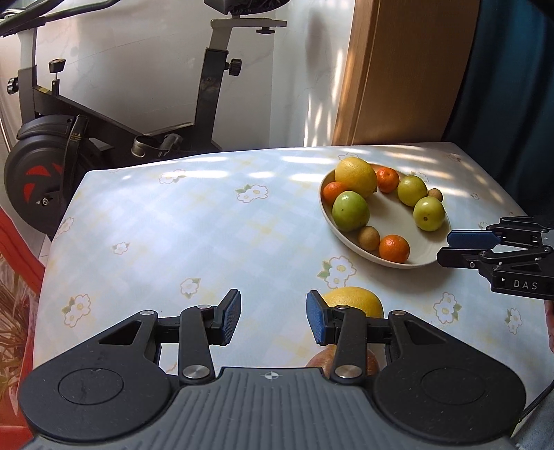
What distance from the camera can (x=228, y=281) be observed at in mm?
269

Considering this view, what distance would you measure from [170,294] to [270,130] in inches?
38.52

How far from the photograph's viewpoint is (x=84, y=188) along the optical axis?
36.8cm

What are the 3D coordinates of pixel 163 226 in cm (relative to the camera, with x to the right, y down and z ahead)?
(-14.2, -1.0, 31.5)

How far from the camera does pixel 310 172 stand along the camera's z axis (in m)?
0.403

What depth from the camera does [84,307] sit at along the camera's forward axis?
9.01 inches

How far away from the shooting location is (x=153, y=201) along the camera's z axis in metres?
0.346

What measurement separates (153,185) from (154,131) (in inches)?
18.38

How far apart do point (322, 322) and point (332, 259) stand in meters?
0.193

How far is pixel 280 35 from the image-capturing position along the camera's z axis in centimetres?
71.3

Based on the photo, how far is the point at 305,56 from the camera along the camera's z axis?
0.603 metres

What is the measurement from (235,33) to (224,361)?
0.993 m

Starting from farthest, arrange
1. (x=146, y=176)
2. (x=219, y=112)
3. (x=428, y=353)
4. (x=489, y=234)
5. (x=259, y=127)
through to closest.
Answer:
(x=259, y=127), (x=219, y=112), (x=146, y=176), (x=489, y=234), (x=428, y=353)

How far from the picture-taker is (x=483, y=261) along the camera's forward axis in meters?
0.153

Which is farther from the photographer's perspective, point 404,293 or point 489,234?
point 404,293

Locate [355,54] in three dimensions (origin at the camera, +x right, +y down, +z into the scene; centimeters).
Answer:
(15.7, -34.3, 38.8)

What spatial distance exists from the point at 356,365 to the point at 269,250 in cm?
23.9

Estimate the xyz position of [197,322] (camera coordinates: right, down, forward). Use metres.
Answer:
(-0.028, 0.033, 0.089)

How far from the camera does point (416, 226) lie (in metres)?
0.330

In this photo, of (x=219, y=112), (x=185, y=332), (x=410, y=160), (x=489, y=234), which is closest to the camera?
(x=185, y=332)

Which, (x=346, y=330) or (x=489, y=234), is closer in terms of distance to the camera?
(x=346, y=330)

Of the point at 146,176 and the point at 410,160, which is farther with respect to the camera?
the point at 410,160

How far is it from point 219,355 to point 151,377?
0.586ft
